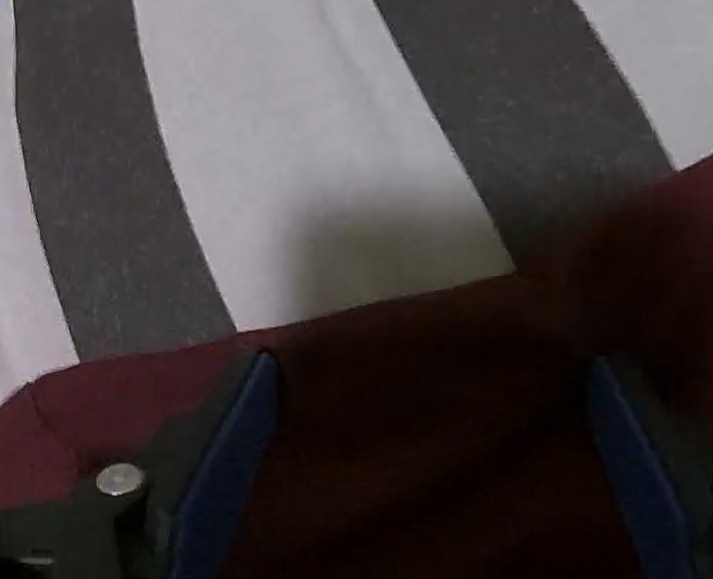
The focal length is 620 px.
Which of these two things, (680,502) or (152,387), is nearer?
(680,502)

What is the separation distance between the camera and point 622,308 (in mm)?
125

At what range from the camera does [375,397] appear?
131 mm

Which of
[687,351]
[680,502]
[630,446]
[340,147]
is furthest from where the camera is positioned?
[340,147]

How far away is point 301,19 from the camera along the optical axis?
0.163 metres

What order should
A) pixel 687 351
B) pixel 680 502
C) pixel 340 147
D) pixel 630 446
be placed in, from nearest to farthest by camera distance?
pixel 680 502, pixel 630 446, pixel 687 351, pixel 340 147

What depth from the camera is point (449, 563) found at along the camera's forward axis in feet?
0.402

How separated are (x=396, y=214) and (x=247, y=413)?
0.066 m

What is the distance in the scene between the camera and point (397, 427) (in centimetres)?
13.0

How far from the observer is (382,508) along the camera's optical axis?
127 millimetres

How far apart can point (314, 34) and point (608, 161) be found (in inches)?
3.48

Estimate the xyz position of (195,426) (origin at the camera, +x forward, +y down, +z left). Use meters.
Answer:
(0.097, 0.023, 0.027)

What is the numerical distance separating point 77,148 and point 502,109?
0.125 metres

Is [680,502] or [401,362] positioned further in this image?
[401,362]

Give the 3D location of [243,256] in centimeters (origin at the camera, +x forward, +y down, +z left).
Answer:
(15.7, -0.8, 2.9)

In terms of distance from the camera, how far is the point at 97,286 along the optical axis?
0.533 ft

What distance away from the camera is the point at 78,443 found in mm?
140

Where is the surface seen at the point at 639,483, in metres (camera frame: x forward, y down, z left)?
(0.086, 0.032, -0.043)

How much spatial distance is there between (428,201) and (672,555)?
103mm

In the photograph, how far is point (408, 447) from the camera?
12.8 cm

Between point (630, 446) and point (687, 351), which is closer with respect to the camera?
point (630, 446)

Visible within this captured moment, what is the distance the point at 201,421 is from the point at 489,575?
0.069 meters

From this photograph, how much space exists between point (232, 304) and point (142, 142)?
0.183 ft
